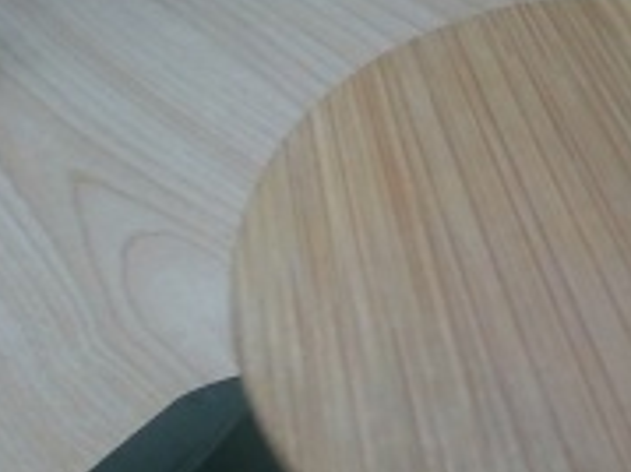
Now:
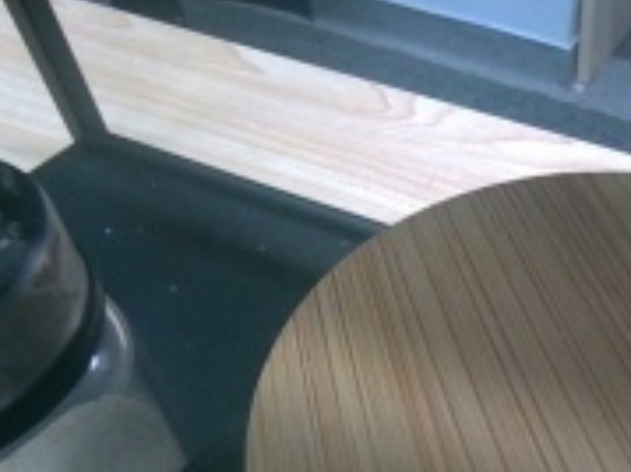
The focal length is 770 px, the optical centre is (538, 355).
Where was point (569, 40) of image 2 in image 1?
out of view
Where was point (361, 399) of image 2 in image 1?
moved
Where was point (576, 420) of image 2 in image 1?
moved
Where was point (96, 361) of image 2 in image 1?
out of view
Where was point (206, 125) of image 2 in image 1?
out of view
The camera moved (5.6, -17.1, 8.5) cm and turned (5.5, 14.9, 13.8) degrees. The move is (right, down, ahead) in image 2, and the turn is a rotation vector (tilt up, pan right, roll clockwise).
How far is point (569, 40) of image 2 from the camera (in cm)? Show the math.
In image 1: out of view, so can't triangulate
Estimated depth ≈ 148.8 cm
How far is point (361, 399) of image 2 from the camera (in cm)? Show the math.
In image 1: it moved, so can't triangulate
Estimated depth ≈ 7.5 cm
